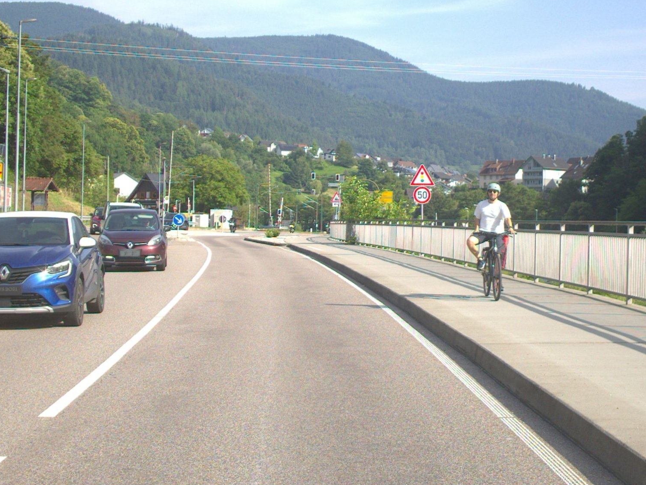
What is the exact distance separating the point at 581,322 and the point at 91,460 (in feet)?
32.8

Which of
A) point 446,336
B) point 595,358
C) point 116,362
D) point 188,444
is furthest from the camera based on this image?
point 446,336

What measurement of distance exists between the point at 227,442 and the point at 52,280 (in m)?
10.5

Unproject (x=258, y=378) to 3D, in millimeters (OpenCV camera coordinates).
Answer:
(-601, 1248, 13694)

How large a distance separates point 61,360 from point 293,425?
17.6 ft

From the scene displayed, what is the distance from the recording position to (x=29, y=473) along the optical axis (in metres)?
8.54

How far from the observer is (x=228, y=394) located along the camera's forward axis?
1248cm

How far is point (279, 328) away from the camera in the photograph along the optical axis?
1947 cm

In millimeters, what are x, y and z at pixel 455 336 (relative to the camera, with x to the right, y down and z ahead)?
(1597, 1119, 17821)

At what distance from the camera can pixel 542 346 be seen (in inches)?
581

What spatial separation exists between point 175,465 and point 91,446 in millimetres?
930

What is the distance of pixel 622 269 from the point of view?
2255 cm

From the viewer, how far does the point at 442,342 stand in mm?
17586

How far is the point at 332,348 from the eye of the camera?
16.6m

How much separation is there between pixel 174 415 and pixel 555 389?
290 cm

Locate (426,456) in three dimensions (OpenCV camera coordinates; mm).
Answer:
(650, 1339, 9303)

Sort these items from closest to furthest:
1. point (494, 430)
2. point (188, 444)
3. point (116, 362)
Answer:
point (188, 444), point (494, 430), point (116, 362)

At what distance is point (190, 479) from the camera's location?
8479mm

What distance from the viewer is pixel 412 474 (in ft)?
28.2

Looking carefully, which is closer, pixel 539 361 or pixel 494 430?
pixel 494 430

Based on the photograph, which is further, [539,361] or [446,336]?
[446,336]

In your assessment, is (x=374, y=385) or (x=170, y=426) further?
(x=374, y=385)

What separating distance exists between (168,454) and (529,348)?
6.28m
